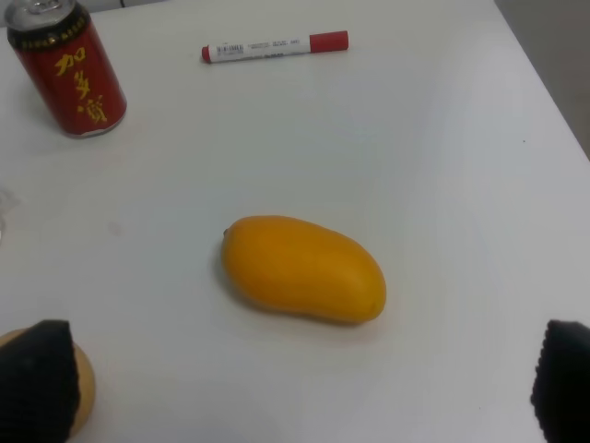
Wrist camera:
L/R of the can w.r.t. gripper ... Left
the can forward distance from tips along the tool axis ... 0.348 m
